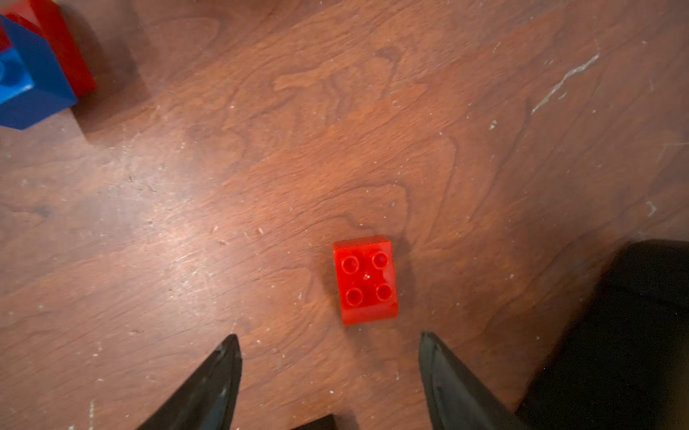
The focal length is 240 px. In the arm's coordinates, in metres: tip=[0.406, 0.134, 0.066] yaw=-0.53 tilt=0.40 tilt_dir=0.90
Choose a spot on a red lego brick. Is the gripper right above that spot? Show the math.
Red lego brick: pixel (364, 267)
Where the gripper would land: (328, 291)
Gap right in the image: about 0.020 m
Gap up in the image: about 0.020 m
Image right, in the arm's axes = (cos(yaw), sin(yaw)) = (cos(-0.53), sin(-0.53)) = (0.863, -0.506)
Image up, in the arm's axes = (-sin(yaw), cos(yaw)) = (0.506, 0.863)
Move = gap right * image right + gap up * image up = 0.020 * (0.863, -0.506) + 0.020 * (0.506, 0.863) = (0.027, 0.007) m
Goal = tip + move = (0.406, 0.134) + (0.027, 0.007) = (0.433, 0.141) m
Distance to move = sqrt(0.027^2 + 0.007^2) = 0.028 m
Lined up (within 0.02 m)? 0.028 >= 0.02, so no
